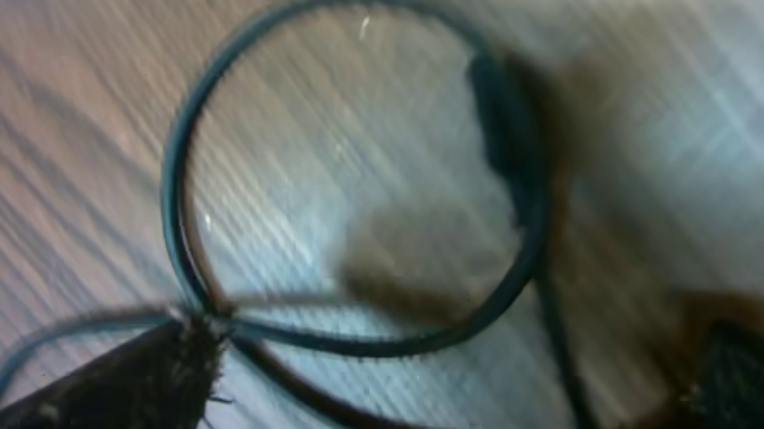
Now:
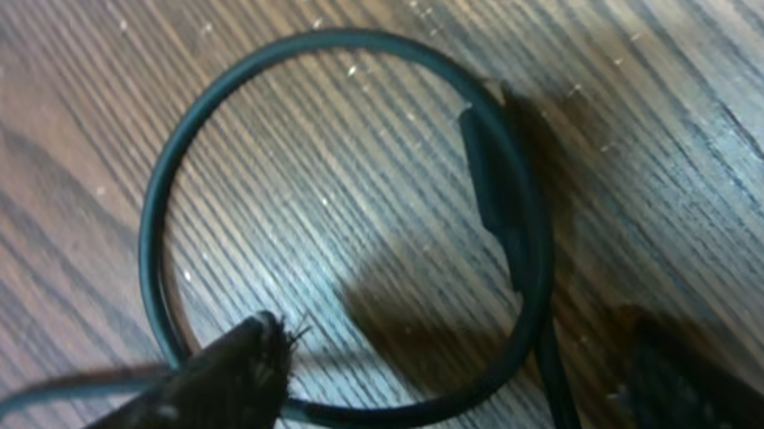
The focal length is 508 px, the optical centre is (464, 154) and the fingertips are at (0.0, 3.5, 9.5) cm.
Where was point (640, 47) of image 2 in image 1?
[649, 7]
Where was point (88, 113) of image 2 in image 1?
[109, 65]
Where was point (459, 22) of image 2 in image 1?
out of view
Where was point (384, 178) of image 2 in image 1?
[396, 126]
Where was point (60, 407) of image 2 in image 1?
[87, 340]
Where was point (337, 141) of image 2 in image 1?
[351, 90]
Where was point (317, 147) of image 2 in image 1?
[331, 96]
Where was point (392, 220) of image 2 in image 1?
[403, 167]
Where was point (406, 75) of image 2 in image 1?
[418, 26]
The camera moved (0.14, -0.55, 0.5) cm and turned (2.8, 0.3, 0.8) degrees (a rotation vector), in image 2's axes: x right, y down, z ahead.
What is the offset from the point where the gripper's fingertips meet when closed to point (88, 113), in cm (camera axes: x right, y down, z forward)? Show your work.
Match in image 1: (109, 65)
Lens distortion: small
Without the rotation = (109, 65) rotated by (-2.8, -0.3, -0.8) degrees = (107, 95)
Disparity in x = 107 - 88 = 19 px
Pixels from centre = 107 - 464 = -357 px
Depth = (focal length * move right - pixels from centre * move ahead) / disparity = (508 * 0.14 - (-357) * 0.5) / 19 = (71.12 - (-178.5)) / 19 = 249.62 / 19 = 13.1 cm
Right of the camera: about -9.9 cm
Down from the camera: about -1.1 cm
From the fingertips = (right, down, depth) - fingertips = (-9.9, -1.1, 13.1) - (0.0, 3.5, 9.5) = (-9.9, -4.6, 3.6) cm
Would closing now pinch that exact spot? no
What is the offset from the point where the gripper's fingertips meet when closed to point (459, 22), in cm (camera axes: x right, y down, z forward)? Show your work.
Match in image 1: out of view, so can't triangulate
Depth: about 10.5 cm
Right of the camera = (x - centre x) * depth / focal length = (459 - 464) * 10.5 / 508 = -0.1 cm
Down from the camera = (y - centre y) * depth / focal length = (22 - 154) * 10.5 / 508 = -2.7 cm
From the fingertips = (right, down, depth) - fingertips = (-0.1, -2.7, 10.5) - (0.0, 3.5, 9.5) = (-0.1, -6.2, 1.0) cm
Would closing now pinch that exact spot? no
